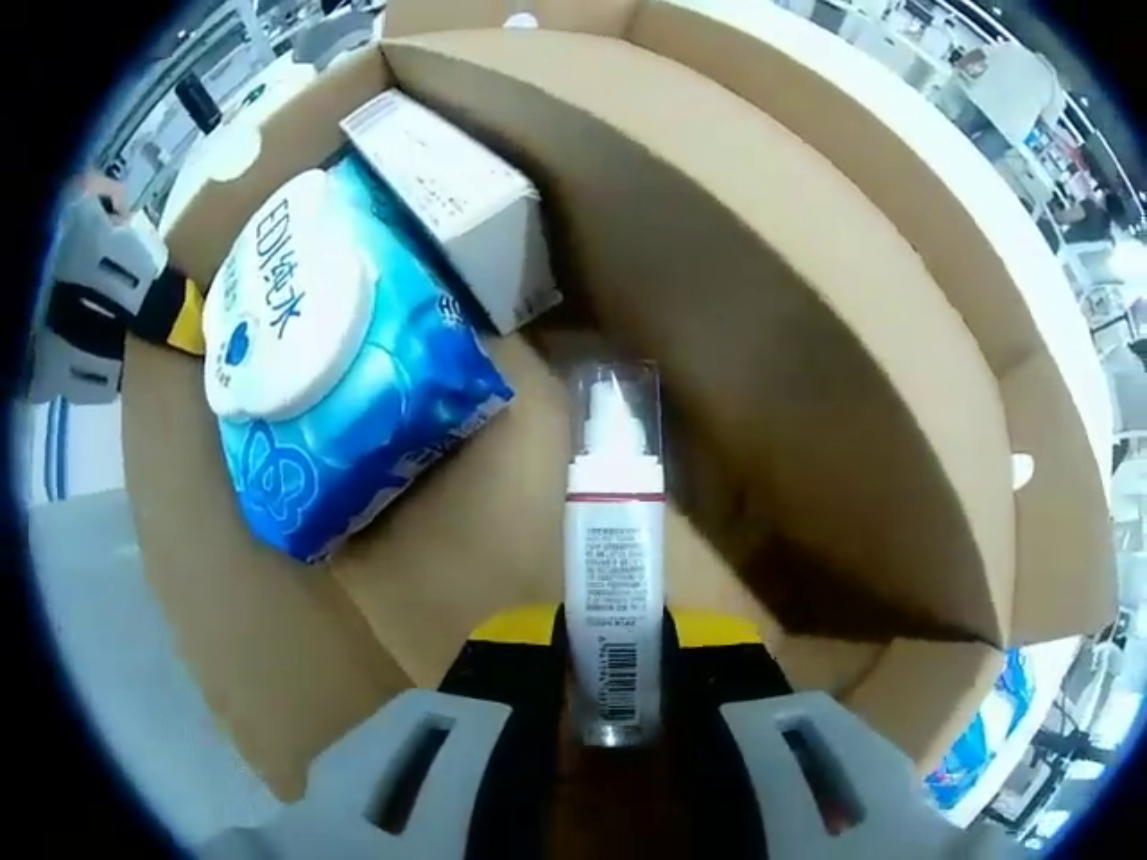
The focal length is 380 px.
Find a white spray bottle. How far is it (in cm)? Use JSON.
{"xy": [613, 538], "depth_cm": 9.8}
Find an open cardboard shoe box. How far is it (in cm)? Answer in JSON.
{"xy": [861, 359], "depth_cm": 4.7}
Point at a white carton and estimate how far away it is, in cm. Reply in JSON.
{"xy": [457, 189], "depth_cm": 7.4}
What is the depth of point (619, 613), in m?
0.094
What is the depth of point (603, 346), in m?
0.133
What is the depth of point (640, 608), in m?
0.094
